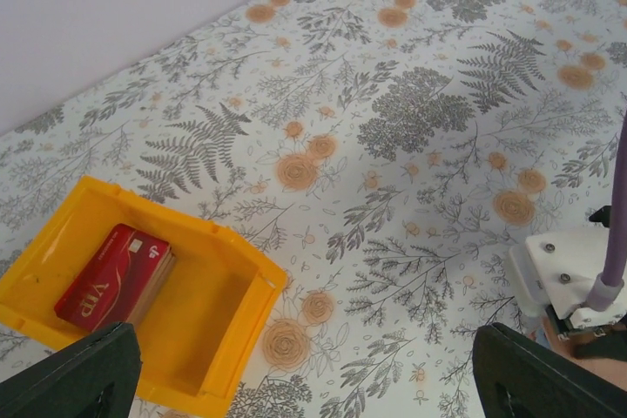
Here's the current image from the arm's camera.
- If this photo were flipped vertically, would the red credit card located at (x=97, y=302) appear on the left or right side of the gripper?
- Left.
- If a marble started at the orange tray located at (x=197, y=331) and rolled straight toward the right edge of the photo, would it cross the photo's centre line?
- Yes.
